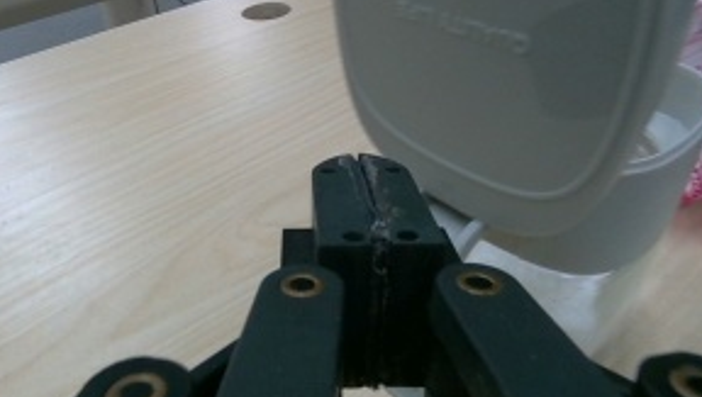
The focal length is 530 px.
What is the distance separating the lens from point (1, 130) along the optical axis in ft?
1.141

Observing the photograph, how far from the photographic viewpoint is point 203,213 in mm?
276

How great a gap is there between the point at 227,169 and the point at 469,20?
223 millimetres

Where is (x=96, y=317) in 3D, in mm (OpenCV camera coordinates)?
(-110, 52, 225)

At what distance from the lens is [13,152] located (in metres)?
0.326

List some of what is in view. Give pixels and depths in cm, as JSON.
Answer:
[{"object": "lid", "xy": [517, 28], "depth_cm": 9.7}]

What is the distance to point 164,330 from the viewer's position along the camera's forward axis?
220 millimetres

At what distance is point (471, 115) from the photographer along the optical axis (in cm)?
11.6

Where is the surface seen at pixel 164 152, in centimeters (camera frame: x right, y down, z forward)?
(-11.6, -2.9, 32.0)

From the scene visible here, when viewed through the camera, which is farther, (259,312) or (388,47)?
(388,47)

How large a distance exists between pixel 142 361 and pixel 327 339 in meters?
0.021

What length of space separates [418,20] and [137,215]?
0.696ft

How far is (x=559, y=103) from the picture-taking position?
99mm

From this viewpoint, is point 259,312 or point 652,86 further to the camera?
point 652,86

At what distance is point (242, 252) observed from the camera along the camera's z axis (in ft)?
0.832

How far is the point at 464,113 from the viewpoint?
0.117m

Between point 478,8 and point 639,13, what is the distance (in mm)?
29

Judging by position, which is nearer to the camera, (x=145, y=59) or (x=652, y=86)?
(x=652, y=86)
